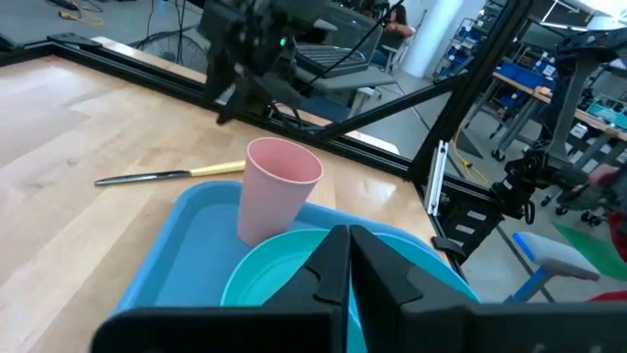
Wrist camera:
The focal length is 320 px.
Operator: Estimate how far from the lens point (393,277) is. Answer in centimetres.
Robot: Close to 6.8 centimetres.
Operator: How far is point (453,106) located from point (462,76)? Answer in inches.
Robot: Roughly 2.2 inches.
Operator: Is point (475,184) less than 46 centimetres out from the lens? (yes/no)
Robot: No.
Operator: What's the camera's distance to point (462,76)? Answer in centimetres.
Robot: 57.3 centimetres, roughly.
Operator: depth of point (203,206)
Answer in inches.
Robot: It's about 14.6 inches away.
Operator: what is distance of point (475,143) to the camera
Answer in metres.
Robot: 4.544 metres from the camera.
